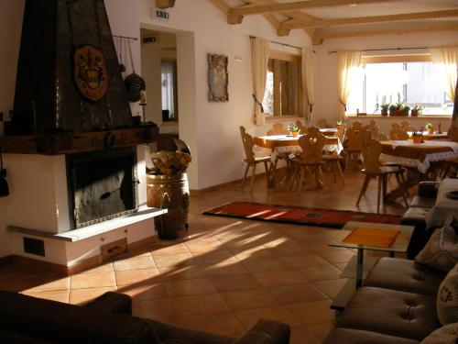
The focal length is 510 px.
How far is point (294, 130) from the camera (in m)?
8.180
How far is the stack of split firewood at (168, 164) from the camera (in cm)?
516.0
